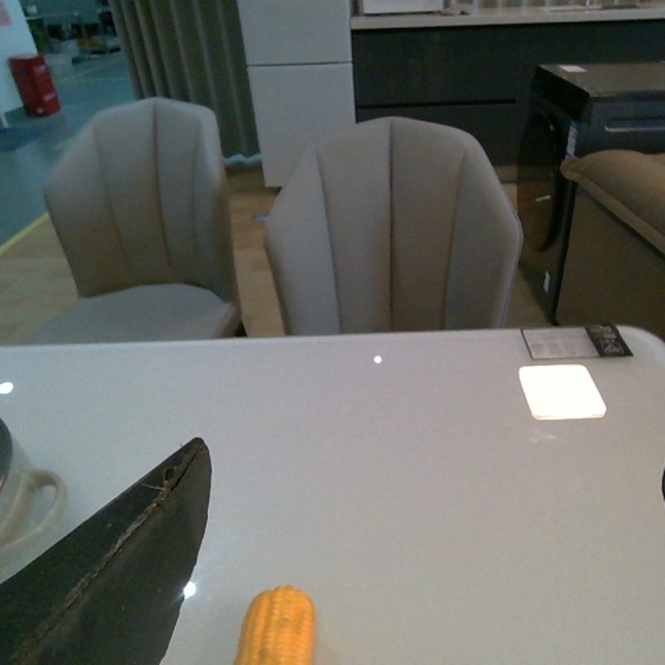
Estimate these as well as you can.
How far forward until the jaws are level with the corn? (Unit: centimeters)
Answer:
13.5
Teleop check — nudging the hand 9cm forward, would it still be short of the pot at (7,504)? (yes/no)
Answer:
Yes.
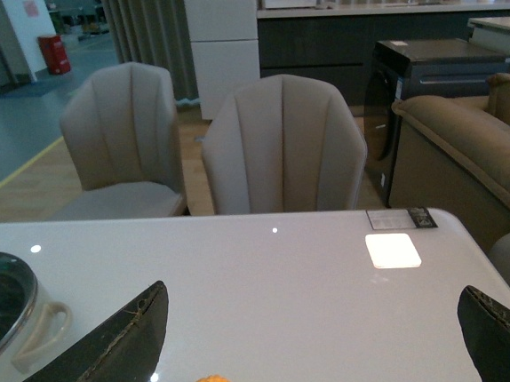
How far forward until the jaws are level with the pot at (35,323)? (Unit: centimeters)
Answer:
18.7
